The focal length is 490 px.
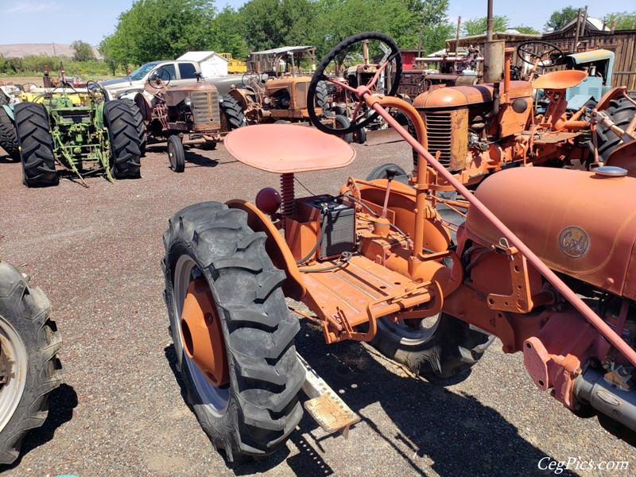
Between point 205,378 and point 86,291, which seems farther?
point 86,291

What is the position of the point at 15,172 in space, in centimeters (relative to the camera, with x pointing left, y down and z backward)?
(594, -129, -965)

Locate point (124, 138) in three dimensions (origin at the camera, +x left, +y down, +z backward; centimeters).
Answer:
(332, -171, -842)

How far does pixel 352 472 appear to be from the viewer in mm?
2404

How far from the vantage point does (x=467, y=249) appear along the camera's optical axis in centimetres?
228

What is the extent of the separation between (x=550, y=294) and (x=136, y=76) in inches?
586

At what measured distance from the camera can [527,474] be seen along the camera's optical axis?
2414 mm

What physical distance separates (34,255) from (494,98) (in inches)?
220

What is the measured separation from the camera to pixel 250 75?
48.9 ft

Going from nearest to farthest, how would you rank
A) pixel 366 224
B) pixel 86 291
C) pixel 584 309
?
pixel 584 309 → pixel 366 224 → pixel 86 291

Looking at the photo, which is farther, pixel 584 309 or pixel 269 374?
pixel 269 374

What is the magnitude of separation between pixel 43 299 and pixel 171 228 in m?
0.79

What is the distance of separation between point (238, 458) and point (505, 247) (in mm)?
1528

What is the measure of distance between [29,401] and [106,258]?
2859 millimetres

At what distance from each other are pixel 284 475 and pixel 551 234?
166 cm

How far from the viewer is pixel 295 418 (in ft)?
7.07

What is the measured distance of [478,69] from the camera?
37.7 feet

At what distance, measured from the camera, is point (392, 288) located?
8.78ft

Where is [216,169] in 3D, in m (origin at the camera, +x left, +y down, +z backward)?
(2.01, -1.37, -9.77)

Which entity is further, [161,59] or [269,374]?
[161,59]

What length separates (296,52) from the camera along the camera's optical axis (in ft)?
59.3

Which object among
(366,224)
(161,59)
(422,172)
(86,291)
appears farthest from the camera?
(161,59)

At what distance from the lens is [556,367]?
1.71m
